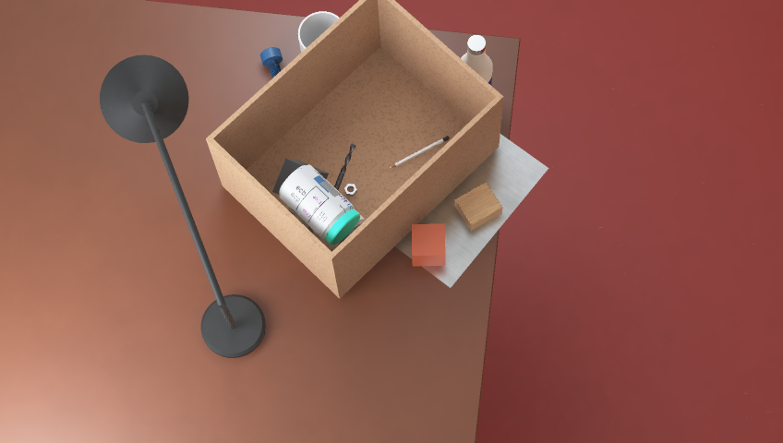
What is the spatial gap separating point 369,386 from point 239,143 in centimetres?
47.3

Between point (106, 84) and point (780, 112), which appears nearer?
point (106, 84)

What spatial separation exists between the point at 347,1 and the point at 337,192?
1.217 meters

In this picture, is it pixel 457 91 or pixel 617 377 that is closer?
pixel 457 91

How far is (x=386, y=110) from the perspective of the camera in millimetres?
2938

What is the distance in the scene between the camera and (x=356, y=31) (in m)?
2.841

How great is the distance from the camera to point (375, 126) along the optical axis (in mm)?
2928

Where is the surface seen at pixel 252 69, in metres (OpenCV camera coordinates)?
(-0.255, -0.278, 2.976)

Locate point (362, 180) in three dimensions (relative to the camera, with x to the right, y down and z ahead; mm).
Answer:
(-52, -73, 2894)

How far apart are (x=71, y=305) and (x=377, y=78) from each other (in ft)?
2.235

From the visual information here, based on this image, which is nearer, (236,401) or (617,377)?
(236,401)

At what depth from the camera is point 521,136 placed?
12.024 ft

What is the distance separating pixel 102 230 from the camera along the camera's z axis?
287.9 centimetres

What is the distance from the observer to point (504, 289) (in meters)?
3.545

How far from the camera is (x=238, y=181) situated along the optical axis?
274.6 cm

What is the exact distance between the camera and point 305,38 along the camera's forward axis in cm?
293.6

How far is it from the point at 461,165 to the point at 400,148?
151 mm
